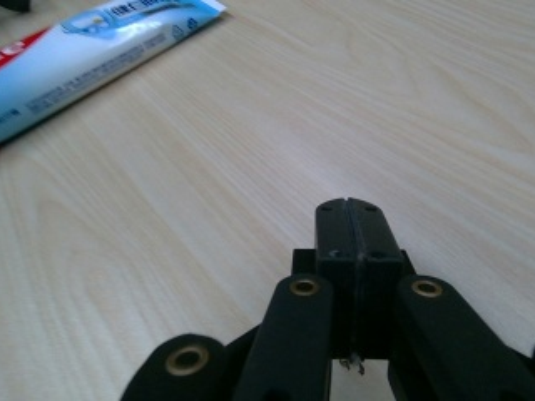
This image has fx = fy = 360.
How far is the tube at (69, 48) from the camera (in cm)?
18.5
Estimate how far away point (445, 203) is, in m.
0.146
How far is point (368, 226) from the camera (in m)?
0.087
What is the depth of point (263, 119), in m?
0.183
